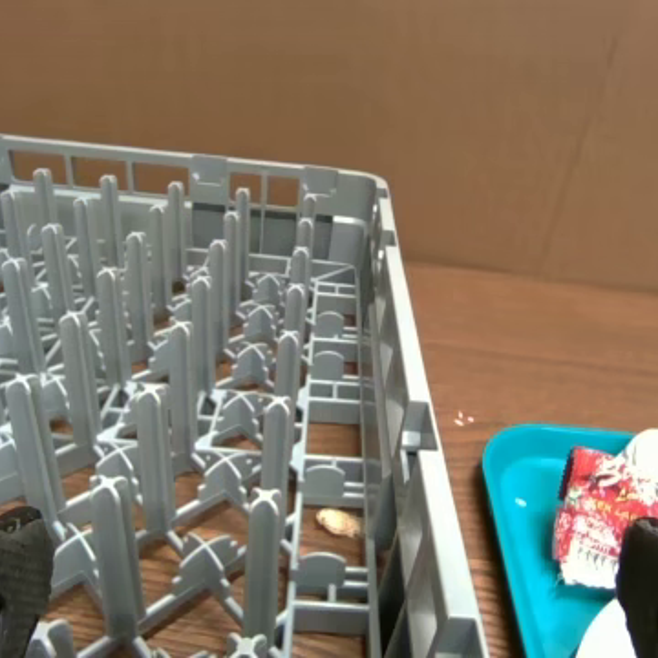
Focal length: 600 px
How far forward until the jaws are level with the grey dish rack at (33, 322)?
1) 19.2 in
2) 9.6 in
2)
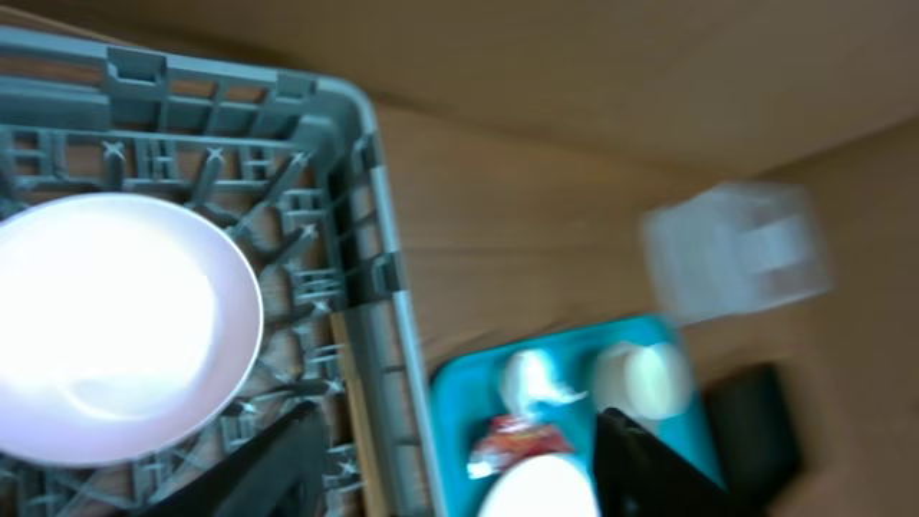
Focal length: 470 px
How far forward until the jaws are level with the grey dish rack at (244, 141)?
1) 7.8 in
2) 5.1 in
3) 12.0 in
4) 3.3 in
3)
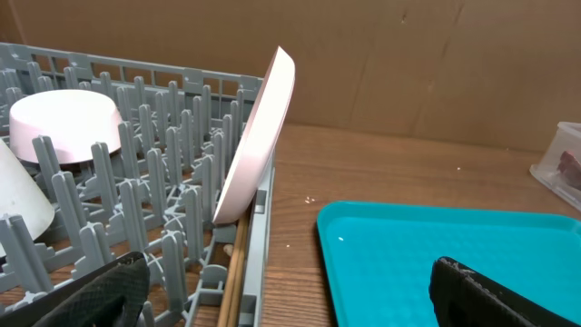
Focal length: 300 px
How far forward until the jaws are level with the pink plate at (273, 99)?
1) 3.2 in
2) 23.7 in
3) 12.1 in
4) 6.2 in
4)
